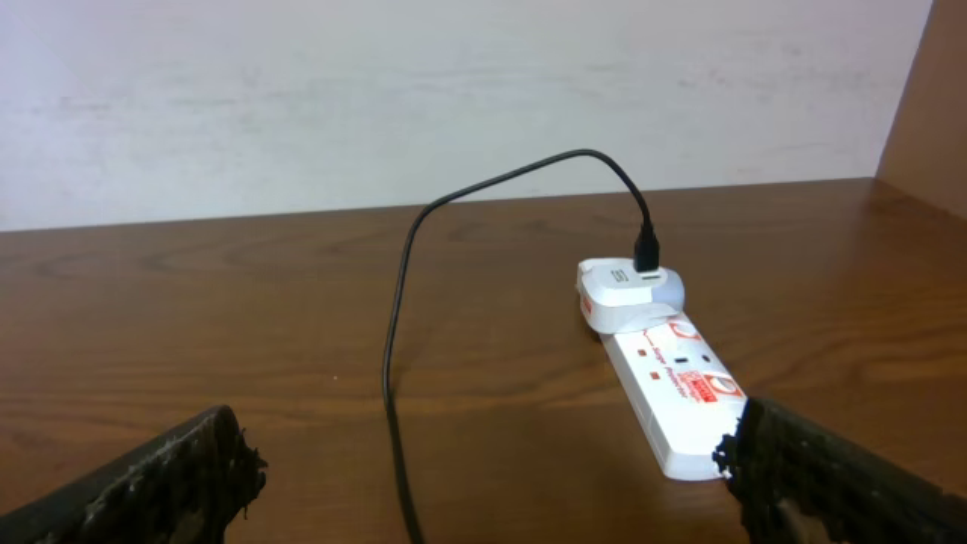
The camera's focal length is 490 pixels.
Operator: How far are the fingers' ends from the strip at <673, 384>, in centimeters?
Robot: 24.1
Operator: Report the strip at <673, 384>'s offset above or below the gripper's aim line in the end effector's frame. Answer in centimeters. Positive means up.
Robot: -11.8
